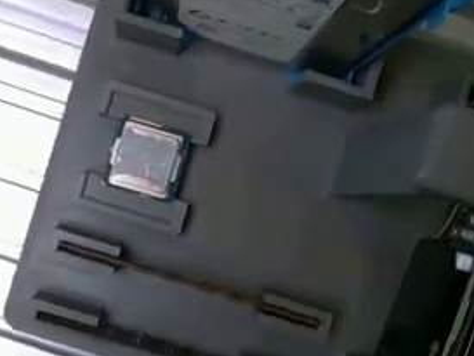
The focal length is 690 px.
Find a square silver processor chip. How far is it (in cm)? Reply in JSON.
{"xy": [144, 162], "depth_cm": 34.0}
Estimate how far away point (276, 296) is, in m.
0.346
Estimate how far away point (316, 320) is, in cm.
33.9
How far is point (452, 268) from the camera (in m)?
0.287
